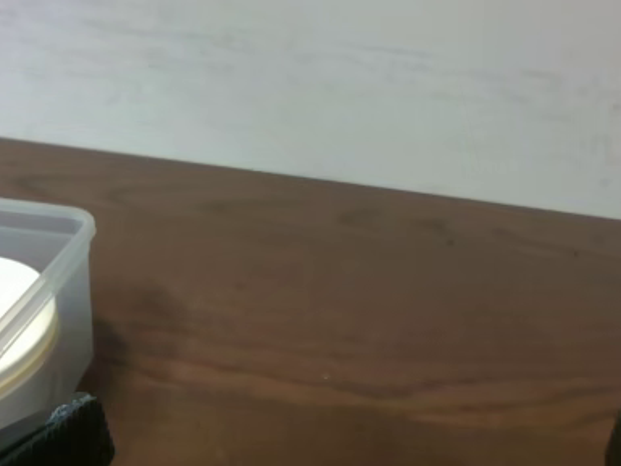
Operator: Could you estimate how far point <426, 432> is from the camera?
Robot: 307 millimeters
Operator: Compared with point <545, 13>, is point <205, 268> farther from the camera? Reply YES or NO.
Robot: NO
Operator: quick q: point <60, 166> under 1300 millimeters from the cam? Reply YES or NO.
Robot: YES
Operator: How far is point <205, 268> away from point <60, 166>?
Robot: 254 millimeters
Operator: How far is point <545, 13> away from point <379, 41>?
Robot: 168 millimeters
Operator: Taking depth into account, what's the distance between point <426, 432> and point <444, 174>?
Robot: 359 millimeters
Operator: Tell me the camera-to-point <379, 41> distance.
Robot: 539 millimeters
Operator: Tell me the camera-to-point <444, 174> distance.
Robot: 601 millimeters
